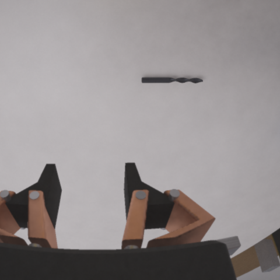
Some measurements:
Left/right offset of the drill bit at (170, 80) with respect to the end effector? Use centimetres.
7 centimetres right

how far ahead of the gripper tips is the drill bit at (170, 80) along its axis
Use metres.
approx. 0.11 metres

